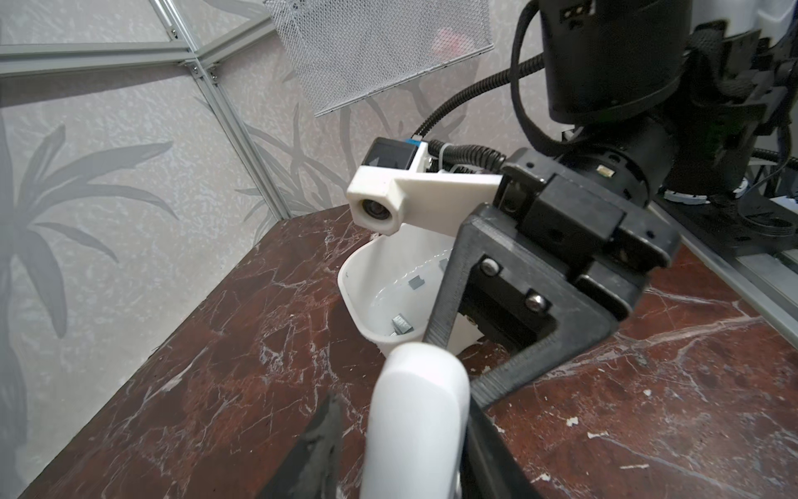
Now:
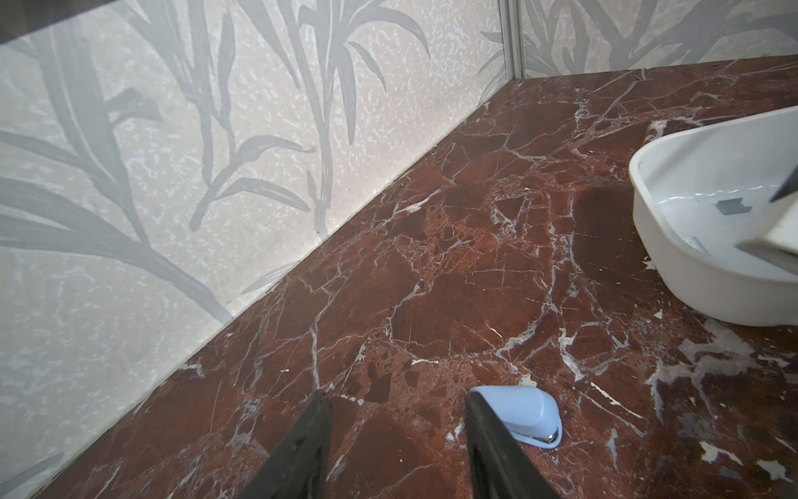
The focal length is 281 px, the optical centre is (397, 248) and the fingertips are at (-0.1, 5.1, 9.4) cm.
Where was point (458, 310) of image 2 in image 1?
[221, 498]
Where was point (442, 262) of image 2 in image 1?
[204, 440]
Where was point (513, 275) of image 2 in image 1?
[281, 415]
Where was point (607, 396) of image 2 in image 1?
out of view
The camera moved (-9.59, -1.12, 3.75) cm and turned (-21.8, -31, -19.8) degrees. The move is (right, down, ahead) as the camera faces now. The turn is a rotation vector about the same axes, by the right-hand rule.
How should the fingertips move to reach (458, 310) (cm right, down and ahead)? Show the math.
Match in image 1: (221, 498)
Lens distortion: small
Without the rotation = (221, 498) rotated by (21.8, 31, 19.8) degrees = (370, 299)
Disparity in x = 370 − 458 = -88 px
Pixels from centre = 370 − 397 = -27 px
Depth = (focal length × move right − pixels from centre × move ahead) ÷ disparity = (281 × (-9.59) − (-27) × 3.75) ÷ (-88) = (-2694.79 − (-101.25)) ÷ (-88) = -2593.54 ÷ (-88) = 29.5 cm
Right of the camera ≈ 6.3 cm
Down from the camera ≈ 6.1 cm
Offset = (right, down, depth) − fingertips = (6.3, 6.1, 29.5) − (-0.1, 5.1, 9.4) = (6.4, 1.0, 20.1) cm
Between the fingers? no
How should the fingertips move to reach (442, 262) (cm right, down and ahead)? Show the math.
Match in image 1: (204, 440)
Lens distortion: small
Without the rotation = (204, 440) rotated by (21.8, 31, 19.8) degrees = (368, 260)
Disparity in x = 368 − 442 = -74 px
Pixels from centre = 368 − 397 = -29 px
Depth = (focal length × move right − pixels from centre × move ahead) ÷ disparity = (281 × (-9.59) − (-29) × 3.75) ÷ (-74) = (-2694.79 − (-108.75)) ÷ (-74) = -2586.04 ÷ (-74) = 34.9 cm
Right of the camera = (x − centre x) × depth ÷ focal length = (442 − 397) × 34.9 ÷ 281 = 5.6 cm
Down from the camera = (y − centre y) × depth ÷ focal length = (262 − 248) × 34.9 ÷ 281 = 1.7 cm
Offset = (right, down, depth) − fingertips = (5.6, 1.7, 34.9) − (-0.1, 5.1, 9.4) = (5.7, -3.4, 25.5) cm
Between the fingers? no
